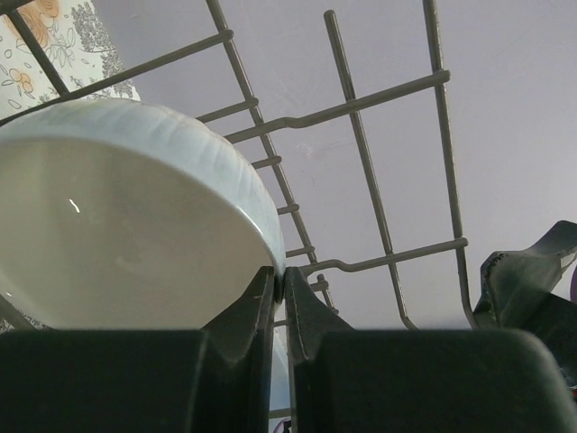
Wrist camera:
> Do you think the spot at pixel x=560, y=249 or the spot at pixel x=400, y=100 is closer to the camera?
Going with the spot at pixel x=560, y=249.
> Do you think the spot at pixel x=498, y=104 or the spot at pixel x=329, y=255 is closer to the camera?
Going with the spot at pixel x=498, y=104.
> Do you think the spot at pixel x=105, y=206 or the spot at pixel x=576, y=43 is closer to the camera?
Going with the spot at pixel x=105, y=206.
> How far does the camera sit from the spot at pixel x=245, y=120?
The depth is 508 millimetres.
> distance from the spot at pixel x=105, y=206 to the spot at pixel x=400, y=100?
approx 413 millimetres
